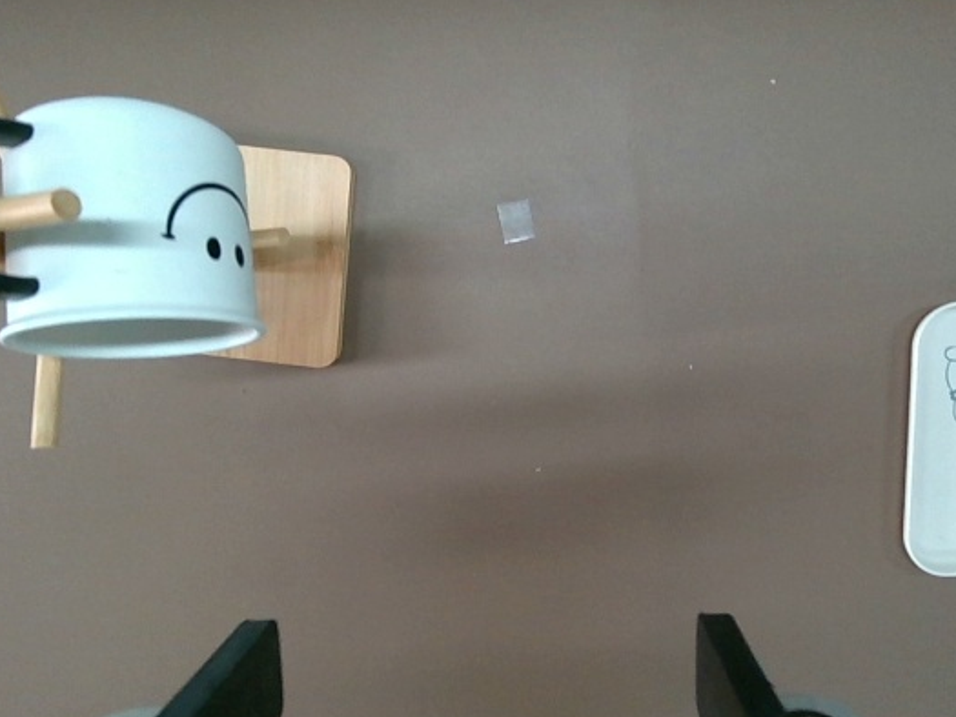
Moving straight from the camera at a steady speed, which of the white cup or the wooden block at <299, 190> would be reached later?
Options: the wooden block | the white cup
the wooden block
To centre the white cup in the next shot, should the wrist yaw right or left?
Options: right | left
left
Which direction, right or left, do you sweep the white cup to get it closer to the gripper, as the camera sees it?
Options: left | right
right
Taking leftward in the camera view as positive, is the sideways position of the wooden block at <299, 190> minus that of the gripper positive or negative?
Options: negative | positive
positive
